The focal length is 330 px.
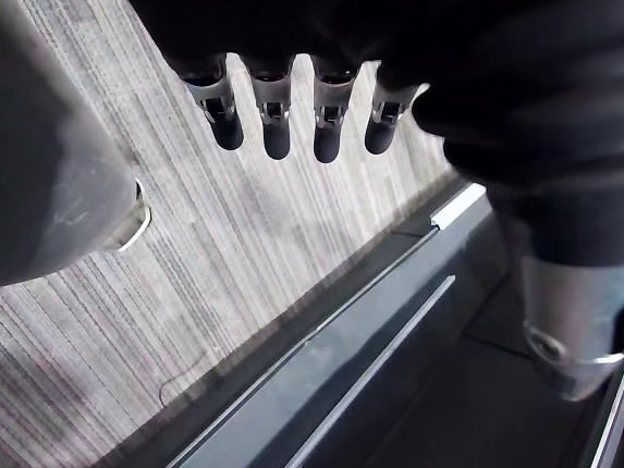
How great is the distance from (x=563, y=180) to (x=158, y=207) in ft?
1.787

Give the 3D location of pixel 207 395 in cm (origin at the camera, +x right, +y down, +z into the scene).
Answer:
(-17.5, 27.1, 55.9)

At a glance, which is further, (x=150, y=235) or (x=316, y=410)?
(x=316, y=410)

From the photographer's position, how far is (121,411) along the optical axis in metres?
0.507

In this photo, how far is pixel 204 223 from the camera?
1.864 ft

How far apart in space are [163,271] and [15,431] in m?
0.271

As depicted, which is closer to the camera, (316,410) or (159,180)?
(159,180)

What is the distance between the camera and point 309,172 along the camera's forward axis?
70.0 centimetres

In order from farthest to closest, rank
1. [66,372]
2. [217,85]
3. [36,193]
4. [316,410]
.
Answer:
[316,410] → [66,372] → [36,193] → [217,85]

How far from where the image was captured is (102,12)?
1.507 ft

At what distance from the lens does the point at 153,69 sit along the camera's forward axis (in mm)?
503

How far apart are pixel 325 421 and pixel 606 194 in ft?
2.055

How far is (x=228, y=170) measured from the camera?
0.588m

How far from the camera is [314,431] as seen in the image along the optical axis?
57.2cm

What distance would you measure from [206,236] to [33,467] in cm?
39.0

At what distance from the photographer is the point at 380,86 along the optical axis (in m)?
0.121

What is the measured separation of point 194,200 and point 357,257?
16.05 inches

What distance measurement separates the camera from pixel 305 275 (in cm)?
71.0

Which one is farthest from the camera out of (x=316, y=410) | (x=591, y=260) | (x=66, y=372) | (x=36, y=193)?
(x=316, y=410)

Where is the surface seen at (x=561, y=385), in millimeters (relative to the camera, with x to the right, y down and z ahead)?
(77, 47, 102)

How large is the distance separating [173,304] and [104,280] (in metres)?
0.107

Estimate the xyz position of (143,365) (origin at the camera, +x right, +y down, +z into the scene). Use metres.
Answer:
(-0.264, 0.205, 0.522)
